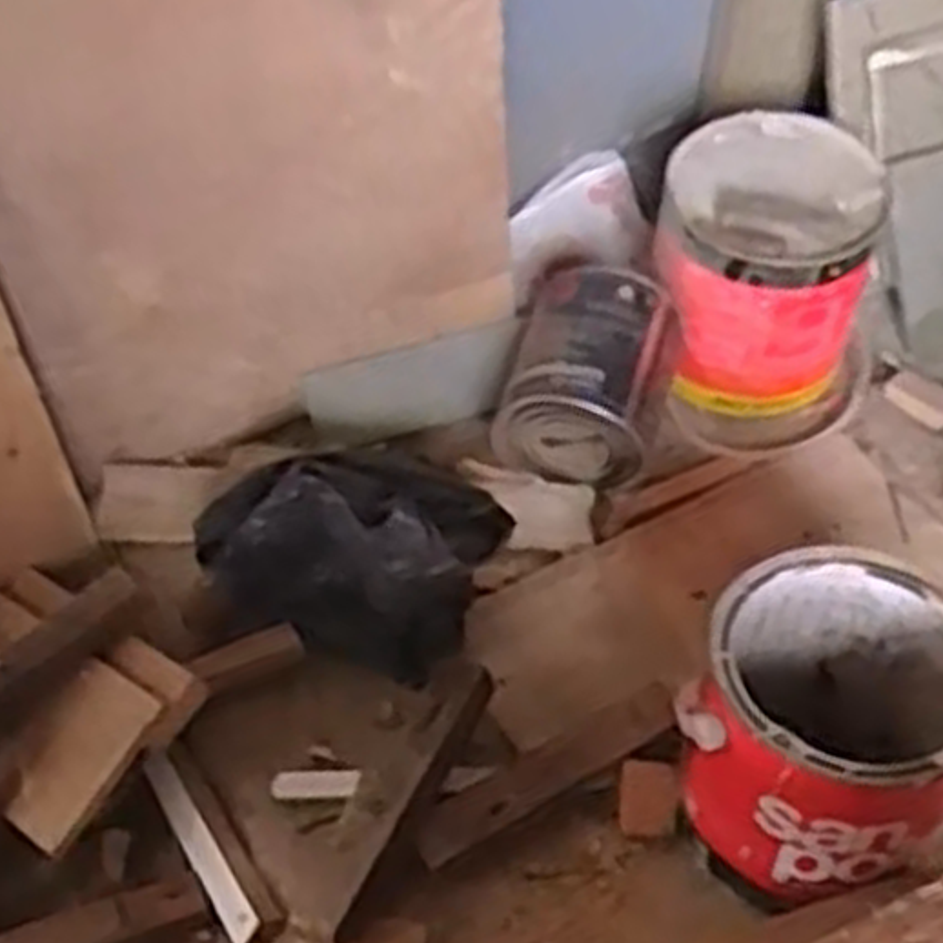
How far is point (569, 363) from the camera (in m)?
0.971
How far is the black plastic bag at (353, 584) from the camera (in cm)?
93.2
